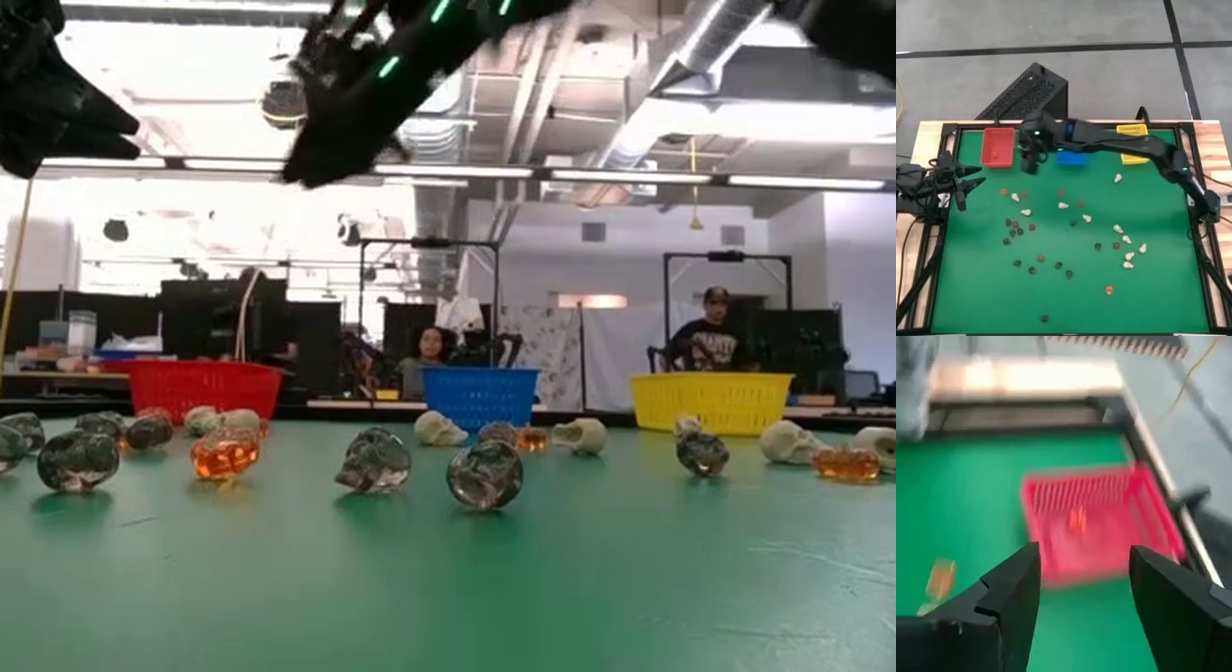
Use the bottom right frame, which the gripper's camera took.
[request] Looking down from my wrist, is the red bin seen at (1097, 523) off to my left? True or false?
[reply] False
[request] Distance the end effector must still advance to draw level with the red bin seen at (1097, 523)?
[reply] 24.8 centimetres
